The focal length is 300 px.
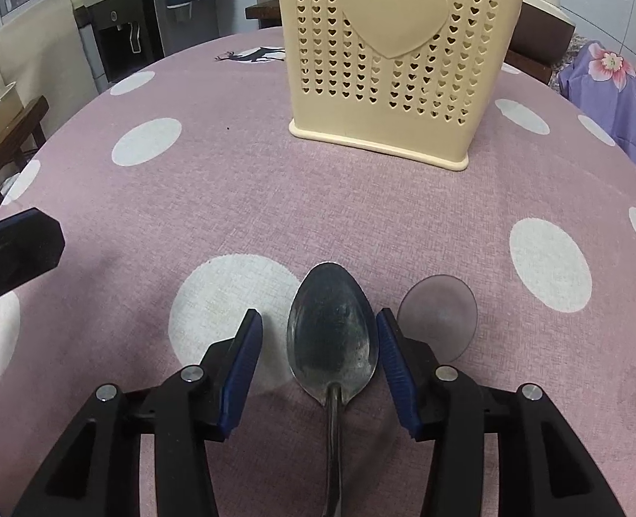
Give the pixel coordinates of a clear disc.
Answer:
[437, 318]

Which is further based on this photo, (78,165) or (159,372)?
(78,165)

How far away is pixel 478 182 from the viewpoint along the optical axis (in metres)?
0.181

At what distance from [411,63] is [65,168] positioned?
0.999ft

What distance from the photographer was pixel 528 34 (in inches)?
14.51

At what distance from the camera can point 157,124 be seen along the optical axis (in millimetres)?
229

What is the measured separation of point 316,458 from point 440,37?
20.5 cm

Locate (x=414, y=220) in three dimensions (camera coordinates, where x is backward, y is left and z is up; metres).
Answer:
(-0.162, -0.054, 0.021)

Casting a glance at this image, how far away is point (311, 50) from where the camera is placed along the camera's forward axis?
0.485ft

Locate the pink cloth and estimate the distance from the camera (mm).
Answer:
(239, 198), 173 mm

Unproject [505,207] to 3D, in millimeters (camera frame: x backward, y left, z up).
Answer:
(-169, -123, 32)

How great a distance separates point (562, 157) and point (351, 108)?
217 mm

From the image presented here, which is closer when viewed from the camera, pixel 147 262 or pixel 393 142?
pixel 147 262

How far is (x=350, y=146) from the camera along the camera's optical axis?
199mm

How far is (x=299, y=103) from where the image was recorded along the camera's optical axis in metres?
0.186

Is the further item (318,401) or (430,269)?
(430,269)

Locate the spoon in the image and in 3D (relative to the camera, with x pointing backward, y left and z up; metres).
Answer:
[331,346], at (-0.111, -0.005, -0.033)

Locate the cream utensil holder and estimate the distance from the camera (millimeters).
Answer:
(401, 46), 129 millimeters

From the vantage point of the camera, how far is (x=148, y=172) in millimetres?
190

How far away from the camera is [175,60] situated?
0.337m

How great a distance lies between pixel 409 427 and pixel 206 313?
10.1 cm
